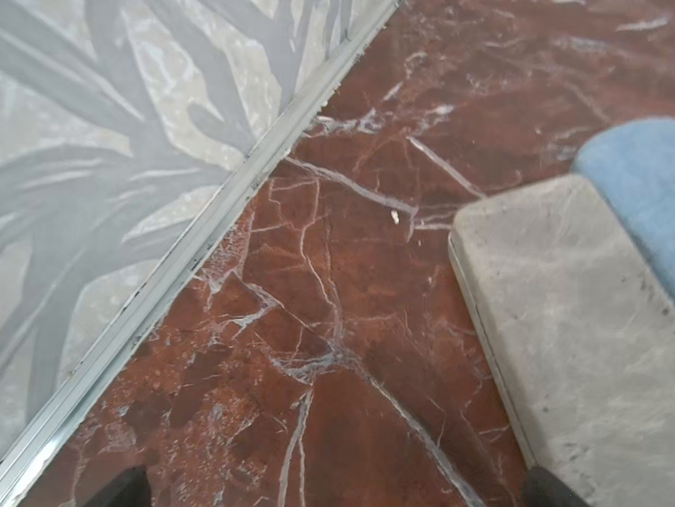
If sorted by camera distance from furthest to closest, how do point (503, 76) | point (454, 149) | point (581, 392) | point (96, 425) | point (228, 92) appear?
point (228, 92) → point (503, 76) → point (454, 149) → point (96, 425) → point (581, 392)

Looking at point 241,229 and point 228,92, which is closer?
point 241,229

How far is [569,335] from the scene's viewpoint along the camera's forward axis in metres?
0.14

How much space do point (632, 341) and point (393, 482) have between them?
0.360 ft

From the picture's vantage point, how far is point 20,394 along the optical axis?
25.4cm

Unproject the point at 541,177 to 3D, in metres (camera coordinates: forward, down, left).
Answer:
(0.224, -0.041, -0.121)

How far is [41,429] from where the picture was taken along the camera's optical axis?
25.4 cm

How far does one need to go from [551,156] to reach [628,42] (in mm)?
113

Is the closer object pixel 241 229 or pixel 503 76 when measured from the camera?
pixel 241 229

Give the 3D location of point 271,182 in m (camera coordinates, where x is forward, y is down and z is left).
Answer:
(0.268, -0.046, 0.047)

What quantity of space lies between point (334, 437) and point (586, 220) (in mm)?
148

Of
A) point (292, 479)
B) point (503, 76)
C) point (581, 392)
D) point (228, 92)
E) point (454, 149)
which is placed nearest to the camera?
point (581, 392)

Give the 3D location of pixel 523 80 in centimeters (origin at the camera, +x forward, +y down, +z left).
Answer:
(26.9, -11.2, -13.1)

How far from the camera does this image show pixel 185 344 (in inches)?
8.51

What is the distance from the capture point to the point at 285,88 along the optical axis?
373mm

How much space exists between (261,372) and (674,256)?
194 mm

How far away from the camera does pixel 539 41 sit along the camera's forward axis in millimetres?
286

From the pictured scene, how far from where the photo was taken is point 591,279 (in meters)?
0.15

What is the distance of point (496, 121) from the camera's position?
25.4cm

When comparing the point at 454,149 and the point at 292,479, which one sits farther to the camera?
the point at 454,149

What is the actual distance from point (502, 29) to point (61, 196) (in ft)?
1.11

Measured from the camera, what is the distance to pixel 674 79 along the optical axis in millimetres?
241

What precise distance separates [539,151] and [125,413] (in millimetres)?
283
